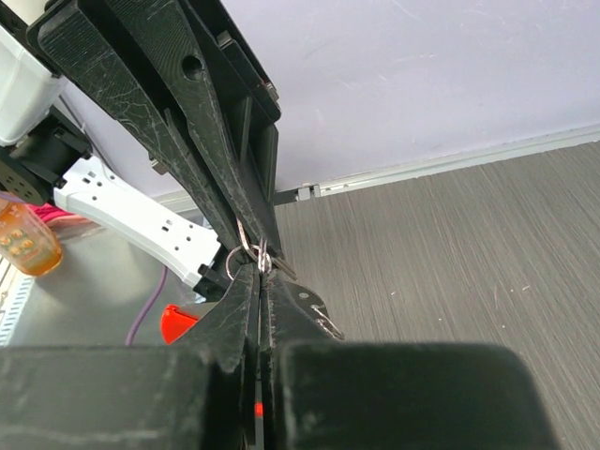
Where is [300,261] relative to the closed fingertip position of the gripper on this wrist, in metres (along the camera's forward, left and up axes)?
(0.495, -0.014, -0.037)

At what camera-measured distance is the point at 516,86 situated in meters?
0.707

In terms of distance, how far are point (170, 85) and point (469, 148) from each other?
74.4 centimetres

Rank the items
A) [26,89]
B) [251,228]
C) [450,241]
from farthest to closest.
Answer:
[450,241] > [26,89] > [251,228]

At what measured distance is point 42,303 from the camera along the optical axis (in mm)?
688

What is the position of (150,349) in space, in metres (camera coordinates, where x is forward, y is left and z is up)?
(0.033, 0.013, -0.011)

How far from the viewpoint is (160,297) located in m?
0.647

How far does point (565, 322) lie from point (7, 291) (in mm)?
899

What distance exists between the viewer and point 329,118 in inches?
28.40

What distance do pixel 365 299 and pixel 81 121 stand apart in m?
0.560

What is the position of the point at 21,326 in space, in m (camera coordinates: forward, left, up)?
(0.660, 0.483, -0.176)

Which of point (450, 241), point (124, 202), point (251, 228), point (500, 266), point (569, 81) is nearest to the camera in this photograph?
point (251, 228)

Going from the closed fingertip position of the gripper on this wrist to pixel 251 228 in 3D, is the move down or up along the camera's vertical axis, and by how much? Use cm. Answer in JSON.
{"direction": "up", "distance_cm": 1.9}

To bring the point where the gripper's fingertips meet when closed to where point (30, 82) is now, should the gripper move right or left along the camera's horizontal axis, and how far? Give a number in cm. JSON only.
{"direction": "left", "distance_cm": 20.2}

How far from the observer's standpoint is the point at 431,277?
58.0 centimetres

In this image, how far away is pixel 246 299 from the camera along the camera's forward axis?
0.359 feet

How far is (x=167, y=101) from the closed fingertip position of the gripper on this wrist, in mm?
81

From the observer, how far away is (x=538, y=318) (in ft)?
1.692

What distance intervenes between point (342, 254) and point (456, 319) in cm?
18.5

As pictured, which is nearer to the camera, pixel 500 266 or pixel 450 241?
pixel 500 266

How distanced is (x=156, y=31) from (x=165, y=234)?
34.0cm

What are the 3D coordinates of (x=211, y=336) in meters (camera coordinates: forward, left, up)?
(0.084, 0.019, -0.023)

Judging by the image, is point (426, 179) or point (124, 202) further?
point (426, 179)

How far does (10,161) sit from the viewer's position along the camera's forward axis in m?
0.395

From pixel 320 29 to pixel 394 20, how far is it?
0.358 feet

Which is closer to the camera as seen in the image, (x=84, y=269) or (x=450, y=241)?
(x=450, y=241)

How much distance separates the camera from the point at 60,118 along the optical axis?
1.444ft
